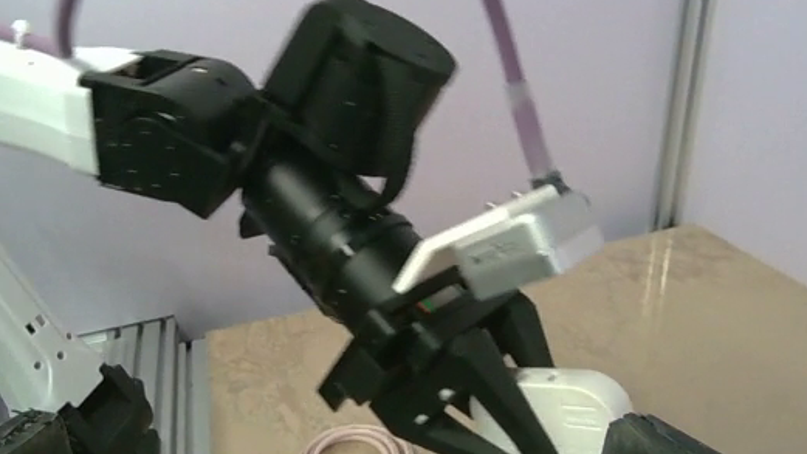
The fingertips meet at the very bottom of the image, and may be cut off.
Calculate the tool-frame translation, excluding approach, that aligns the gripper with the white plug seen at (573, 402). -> 90 mm to the right, then 86 mm down
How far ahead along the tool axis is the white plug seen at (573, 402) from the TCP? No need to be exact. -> roughly 110 mm
